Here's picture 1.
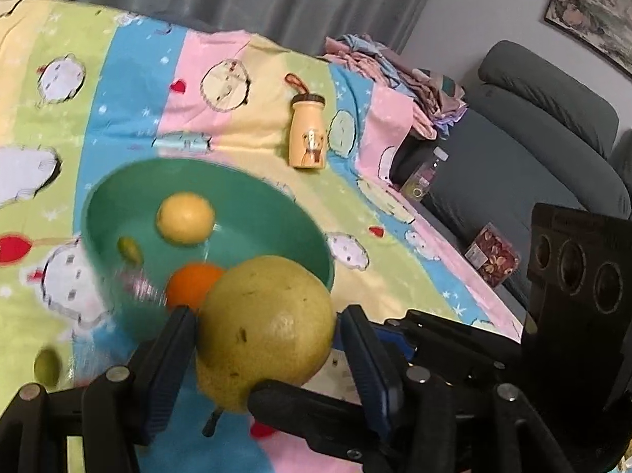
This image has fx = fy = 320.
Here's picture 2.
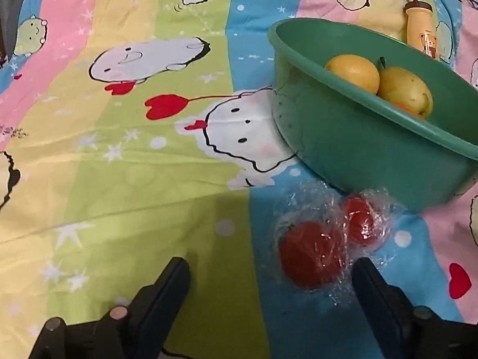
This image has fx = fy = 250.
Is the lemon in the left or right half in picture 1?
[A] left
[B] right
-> [A]
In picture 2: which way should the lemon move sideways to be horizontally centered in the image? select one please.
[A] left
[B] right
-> [A]
